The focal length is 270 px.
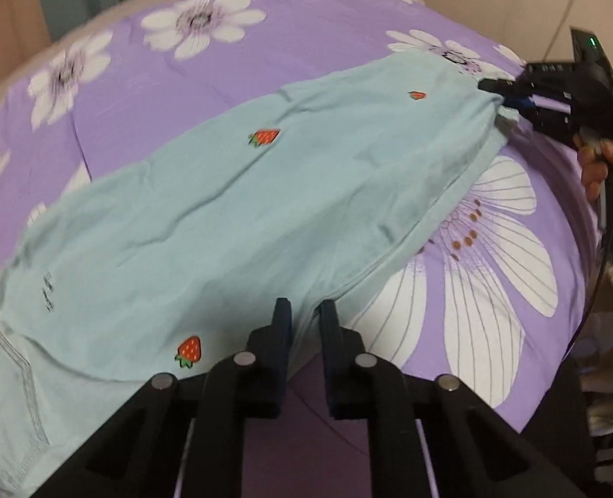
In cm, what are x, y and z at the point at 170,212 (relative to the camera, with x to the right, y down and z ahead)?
(-8.3, -2.2, 14.8)

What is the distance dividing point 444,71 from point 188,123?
27.1cm

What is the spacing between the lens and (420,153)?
0.163 meters

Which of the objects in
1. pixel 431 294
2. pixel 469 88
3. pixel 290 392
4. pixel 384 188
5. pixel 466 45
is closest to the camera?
pixel 290 392

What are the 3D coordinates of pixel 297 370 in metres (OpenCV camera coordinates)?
(-0.004, 0.055, 0.114)

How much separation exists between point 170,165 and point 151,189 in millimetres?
22

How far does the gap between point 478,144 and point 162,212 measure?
0.238 meters

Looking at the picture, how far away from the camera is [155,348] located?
0.371ft

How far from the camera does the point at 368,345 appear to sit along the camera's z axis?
0.119 m

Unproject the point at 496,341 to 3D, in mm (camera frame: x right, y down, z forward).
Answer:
(104, 52, 115)

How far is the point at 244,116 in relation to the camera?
188mm

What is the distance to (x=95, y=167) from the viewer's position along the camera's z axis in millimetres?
186

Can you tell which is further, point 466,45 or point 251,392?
point 466,45

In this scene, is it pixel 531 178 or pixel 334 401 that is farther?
pixel 531 178

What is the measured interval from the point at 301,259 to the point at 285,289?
0.057 ft

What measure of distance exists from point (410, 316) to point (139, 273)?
14.7 centimetres

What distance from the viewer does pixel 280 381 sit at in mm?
73

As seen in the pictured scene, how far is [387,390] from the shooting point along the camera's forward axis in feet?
0.210

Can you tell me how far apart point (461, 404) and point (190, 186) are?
174 millimetres

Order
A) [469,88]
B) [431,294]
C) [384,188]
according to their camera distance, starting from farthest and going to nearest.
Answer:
[469,88]
[384,188]
[431,294]

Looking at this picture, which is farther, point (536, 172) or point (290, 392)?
point (536, 172)

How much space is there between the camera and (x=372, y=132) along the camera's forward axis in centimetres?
17.7

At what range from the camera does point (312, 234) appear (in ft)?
0.456
